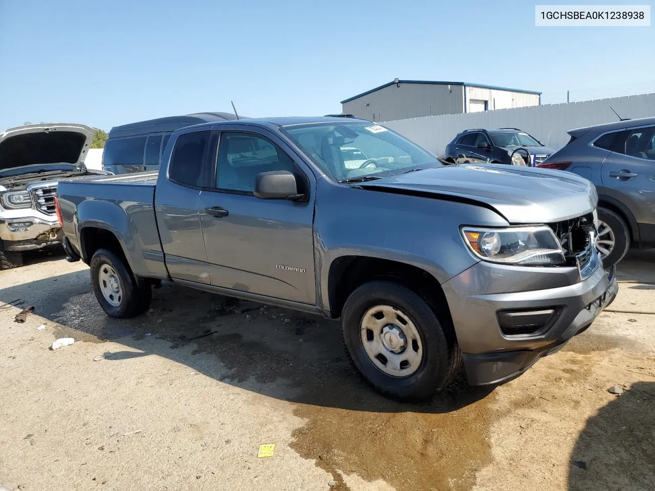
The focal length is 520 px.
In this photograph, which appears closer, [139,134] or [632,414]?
[632,414]

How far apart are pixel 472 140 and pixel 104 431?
11.7 m

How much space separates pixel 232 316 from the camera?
5477 mm

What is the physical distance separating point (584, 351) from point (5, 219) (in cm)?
852

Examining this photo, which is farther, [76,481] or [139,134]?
[139,134]

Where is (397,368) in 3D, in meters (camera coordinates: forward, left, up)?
(3.41, -0.45, -0.80)

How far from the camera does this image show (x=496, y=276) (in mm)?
2852

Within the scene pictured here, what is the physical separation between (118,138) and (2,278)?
4.08 meters

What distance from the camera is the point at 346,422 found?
10.8 ft

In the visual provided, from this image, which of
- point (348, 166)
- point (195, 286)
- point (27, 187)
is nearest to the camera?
point (348, 166)

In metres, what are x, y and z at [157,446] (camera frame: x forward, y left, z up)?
(3.25, 1.05, -1.25)

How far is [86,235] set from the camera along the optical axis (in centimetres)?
576

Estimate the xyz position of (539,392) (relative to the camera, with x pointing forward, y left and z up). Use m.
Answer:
(3.46, -1.40, -0.97)

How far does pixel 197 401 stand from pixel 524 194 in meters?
2.62

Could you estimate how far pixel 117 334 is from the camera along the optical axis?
529 cm

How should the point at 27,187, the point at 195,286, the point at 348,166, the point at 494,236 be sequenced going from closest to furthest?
the point at 494,236 → the point at 348,166 → the point at 195,286 → the point at 27,187

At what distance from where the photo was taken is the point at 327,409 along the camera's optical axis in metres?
3.48

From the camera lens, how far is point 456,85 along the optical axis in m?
31.8

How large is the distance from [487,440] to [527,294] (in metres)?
0.88

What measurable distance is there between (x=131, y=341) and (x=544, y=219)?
3.91 m

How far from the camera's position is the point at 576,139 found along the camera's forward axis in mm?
6199

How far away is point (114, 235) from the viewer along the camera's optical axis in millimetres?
5430

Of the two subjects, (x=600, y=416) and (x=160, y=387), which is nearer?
(x=600, y=416)
